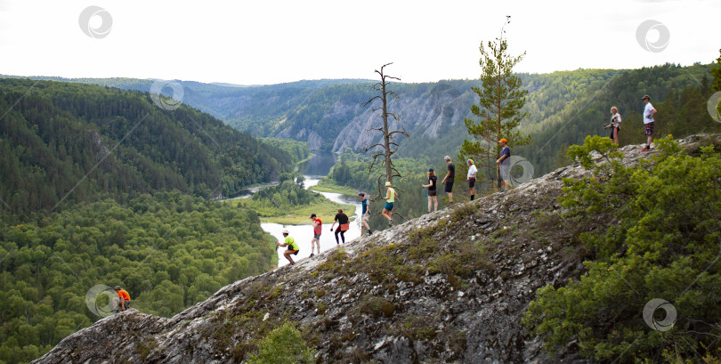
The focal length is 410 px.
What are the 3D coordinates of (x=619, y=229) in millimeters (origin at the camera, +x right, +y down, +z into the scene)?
(6019, 1098, 9633)

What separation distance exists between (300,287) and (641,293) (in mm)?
11199

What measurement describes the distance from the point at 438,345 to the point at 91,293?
8146 centimetres

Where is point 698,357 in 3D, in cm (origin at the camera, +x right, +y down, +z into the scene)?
(611, 317, 748)

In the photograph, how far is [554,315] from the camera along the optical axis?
30.1 ft

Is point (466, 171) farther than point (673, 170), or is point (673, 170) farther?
point (466, 171)

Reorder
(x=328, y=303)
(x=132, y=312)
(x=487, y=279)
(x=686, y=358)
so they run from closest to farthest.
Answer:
(x=686, y=358) < (x=487, y=279) < (x=328, y=303) < (x=132, y=312)

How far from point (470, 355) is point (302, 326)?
5.60 metres

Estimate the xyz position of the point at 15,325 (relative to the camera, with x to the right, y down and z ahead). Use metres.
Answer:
(-53.66, 22.29, 64.38)

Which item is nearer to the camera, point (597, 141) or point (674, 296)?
point (674, 296)

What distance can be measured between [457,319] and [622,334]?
4.08 m

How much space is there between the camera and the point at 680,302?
25.2 feet

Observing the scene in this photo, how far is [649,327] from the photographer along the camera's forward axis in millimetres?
8344

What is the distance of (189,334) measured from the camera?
1559 cm

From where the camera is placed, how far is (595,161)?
37.7ft

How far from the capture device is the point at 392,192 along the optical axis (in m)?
18.8

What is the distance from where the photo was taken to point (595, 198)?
1008cm

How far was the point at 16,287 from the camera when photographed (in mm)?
76312

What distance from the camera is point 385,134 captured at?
24109 millimetres

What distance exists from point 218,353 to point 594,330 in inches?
450

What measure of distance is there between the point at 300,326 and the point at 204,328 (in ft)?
14.4

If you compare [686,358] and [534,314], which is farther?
[534,314]

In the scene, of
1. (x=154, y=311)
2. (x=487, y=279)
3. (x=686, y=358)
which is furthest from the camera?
(x=154, y=311)
